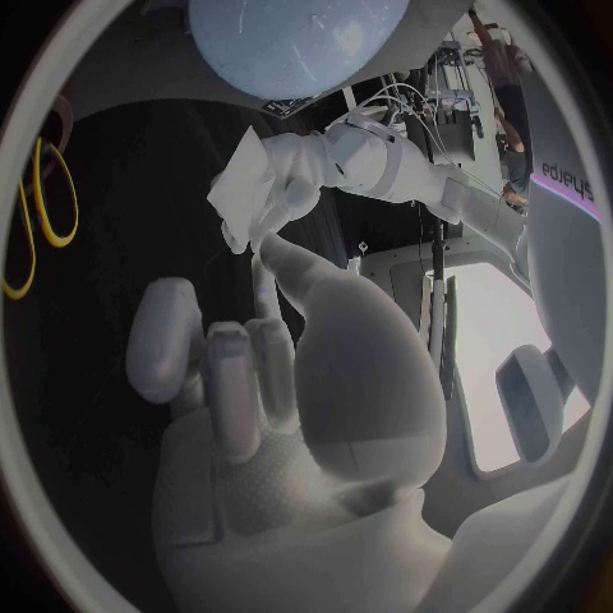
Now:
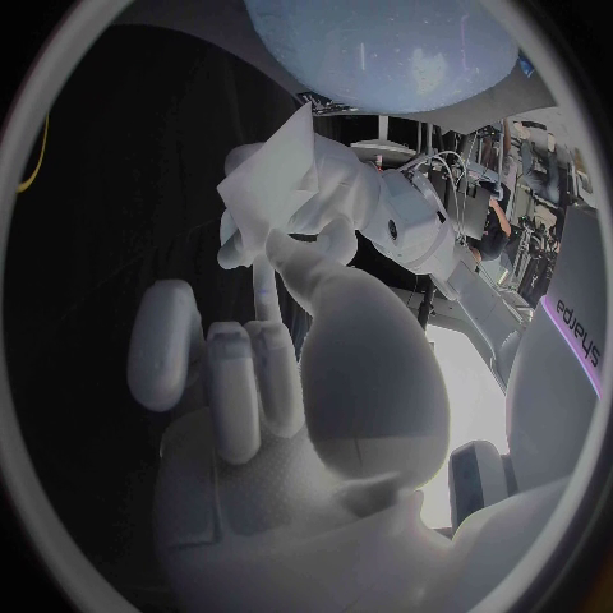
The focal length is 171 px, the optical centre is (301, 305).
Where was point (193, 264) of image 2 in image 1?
[214, 294]
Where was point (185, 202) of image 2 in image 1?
[193, 242]
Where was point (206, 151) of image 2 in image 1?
[198, 192]
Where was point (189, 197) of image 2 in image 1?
[196, 237]
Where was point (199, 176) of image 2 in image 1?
[199, 216]
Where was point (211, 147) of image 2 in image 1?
[202, 187]
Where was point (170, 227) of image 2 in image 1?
[186, 269]
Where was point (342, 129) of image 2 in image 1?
[314, 118]
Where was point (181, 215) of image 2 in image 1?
[193, 254]
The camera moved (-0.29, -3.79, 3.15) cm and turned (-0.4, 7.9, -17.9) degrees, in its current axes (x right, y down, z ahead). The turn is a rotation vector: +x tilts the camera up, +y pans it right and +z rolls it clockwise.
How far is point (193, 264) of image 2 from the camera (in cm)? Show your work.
In image 1: (214, 294)
Lens distortion: too large to triangulate
Depth: about 54.1 cm
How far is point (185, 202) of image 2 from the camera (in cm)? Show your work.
In image 1: (193, 242)
Lens distortion: too large to triangulate
Depth: about 45.3 cm
